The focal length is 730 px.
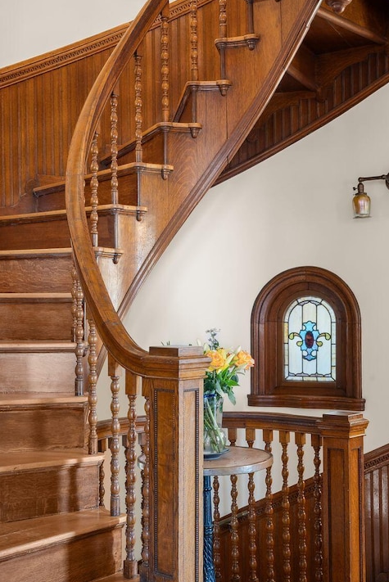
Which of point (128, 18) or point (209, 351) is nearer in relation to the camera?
point (209, 351)

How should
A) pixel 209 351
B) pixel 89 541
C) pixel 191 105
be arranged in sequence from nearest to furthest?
pixel 89 541 < pixel 209 351 < pixel 191 105

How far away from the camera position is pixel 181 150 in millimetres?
3717

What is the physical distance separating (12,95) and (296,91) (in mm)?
1890

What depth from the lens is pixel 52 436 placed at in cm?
273

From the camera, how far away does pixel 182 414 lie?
2.20m

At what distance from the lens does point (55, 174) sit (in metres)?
4.82

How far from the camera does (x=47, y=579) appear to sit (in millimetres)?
2229

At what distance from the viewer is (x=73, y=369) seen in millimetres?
2991

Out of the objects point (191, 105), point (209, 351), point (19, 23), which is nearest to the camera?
point (209, 351)

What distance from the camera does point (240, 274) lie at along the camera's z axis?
5.22 m

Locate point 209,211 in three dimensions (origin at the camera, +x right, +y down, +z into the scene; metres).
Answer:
(0.10, -0.56, 5.15)

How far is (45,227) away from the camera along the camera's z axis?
391cm

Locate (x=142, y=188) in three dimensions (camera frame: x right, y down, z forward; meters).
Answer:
(-0.25, -0.50, 3.60)

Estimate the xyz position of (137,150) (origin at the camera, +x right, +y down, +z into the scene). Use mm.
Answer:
(-273, -680, 3549)

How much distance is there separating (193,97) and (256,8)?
540 mm

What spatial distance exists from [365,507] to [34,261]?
248cm

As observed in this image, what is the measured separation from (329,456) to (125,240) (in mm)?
1375

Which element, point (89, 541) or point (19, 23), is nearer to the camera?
point (89, 541)

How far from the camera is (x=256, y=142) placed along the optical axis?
517cm

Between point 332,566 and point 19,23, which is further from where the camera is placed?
point 19,23

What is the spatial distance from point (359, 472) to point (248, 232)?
91.0 inches

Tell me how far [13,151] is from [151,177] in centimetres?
155
